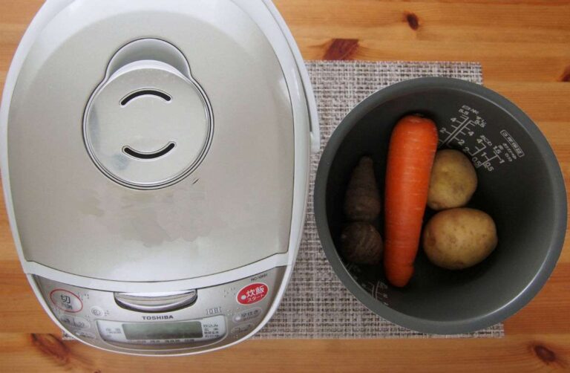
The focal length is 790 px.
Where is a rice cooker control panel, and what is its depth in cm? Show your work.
Pixel: (163, 313)
Endpoints: (56, 318), (270, 307)
Size in the image = sqrt((270 - 56)**2 + (318 - 307)**2) = 214 px
Physical size ~ 18.3 cm
Distance from the camera = focal length * physical size / size in the image = 790 * 18.3 / 214 = 67.6 cm
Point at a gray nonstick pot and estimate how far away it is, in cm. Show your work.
Pixel: (496, 194)
Endpoints: (403, 82), (501, 319)
Size in the image = sqrt((501 - 403)**2 + (319 - 82)**2) = 256 px
Physical size ~ 24.8 cm
Distance from the camera = focal length * physical size / size in the image = 790 * 24.8 / 256 = 76.5 cm
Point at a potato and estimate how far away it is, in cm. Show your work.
Pixel: (459, 238)
Endpoints: (423, 245), (496, 230)
Size in the image = sqrt((496 - 423)**2 + (245 - 230)**2) = 75 px
Physical size ~ 7.5 cm
Distance from the camera = focal length * physical size / size in the image = 790 * 7.5 / 75 = 79.0 cm
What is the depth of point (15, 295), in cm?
87.0
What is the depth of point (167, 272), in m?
0.65
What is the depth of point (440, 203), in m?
0.83
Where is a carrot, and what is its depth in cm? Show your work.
Pixel: (406, 194)
Endpoints: (397, 286), (416, 117)
Size in the image = sqrt((416 - 397)**2 + (286 - 117)**2) = 170 px
Physical size ~ 17.5 cm
Distance from the camera = focal length * physical size / size in the image = 790 * 17.5 / 170 = 81.3 cm
